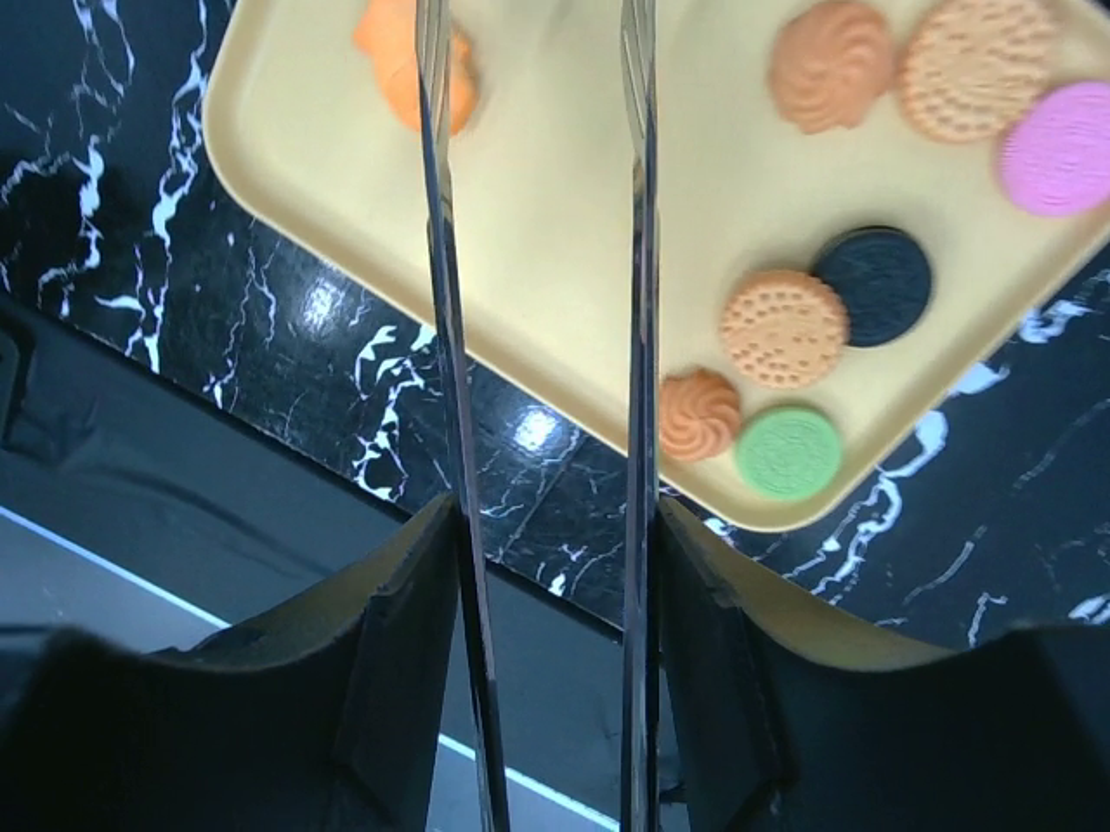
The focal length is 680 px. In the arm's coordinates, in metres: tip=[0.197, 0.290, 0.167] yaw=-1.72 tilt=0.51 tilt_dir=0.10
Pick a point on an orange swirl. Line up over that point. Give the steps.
Orange swirl: pixel (835, 52)
Where the gripper would land: (606, 337)
Gap right in the image: about 0.076 m
Gap up in the image: about 0.105 m
Image right, in the arm's axes = (cos(yaw), sin(yaw)) = (cos(-1.72), sin(-1.72)) = (-0.149, -0.989)
Image up, in the arm's axes = (-sin(yaw), cos(yaw)) = (0.989, -0.149)
Move = gap right * image right + gap up * image up = 0.076 * (-0.149, -0.989) + 0.105 * (0.989, -0.149) = (0.093, -0.091) m
Target = tip + move = (0.197, 0.290) + (0.093, -0.091) = (0.290, 0.199) m
Length of the move = sqrt(0.093^2 + (-0.091)^2) = 0.130 m
Already lined up (within 0.02 m)? 0.130 >= 0.02, so no
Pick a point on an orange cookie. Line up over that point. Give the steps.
Orange cookie: pixel (784, 321)
Where the gripper would land: (606, 337)
Gap right in the image: about 0.069 m
Gap up in the image: about 0.012 m
Image right, in the arm's axes = (cos(yaw), sin(yaw)) = (cos(-1.72), sin(-1.72)) = (-0.149, -0.989)
Image up, in the arm's axes = (-sin(yaw), cos(yaw)) = (0.989, -0.149)
Move = gap right * image right + gap up * image up = 0.069 * (-0.149, -0.989) + 0.012 * (0.989, -0.149) = (0.002, -0.070) m
Target = tip + move = (0.197, 0.290) + (0.002, -0.070) = (0.199, 0.220) m
Length of the move = sqrt(0.002^2 + (-0.070)^2) = 0.070 m
Already lined up (within 0.02 m)? 0.070 >= 0.02, so no
